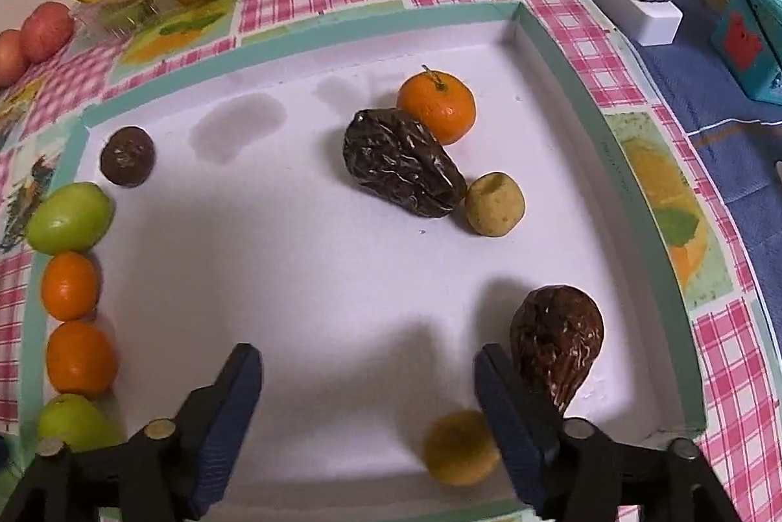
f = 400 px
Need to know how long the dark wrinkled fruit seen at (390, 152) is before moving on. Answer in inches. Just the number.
2.0
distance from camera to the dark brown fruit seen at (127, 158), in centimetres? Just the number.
17.4
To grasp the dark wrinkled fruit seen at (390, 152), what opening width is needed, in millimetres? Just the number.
32
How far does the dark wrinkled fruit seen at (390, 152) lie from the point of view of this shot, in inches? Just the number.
5.6
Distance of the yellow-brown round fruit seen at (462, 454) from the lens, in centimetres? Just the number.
10.6
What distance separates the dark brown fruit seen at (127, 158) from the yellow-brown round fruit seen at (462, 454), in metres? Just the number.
0.198
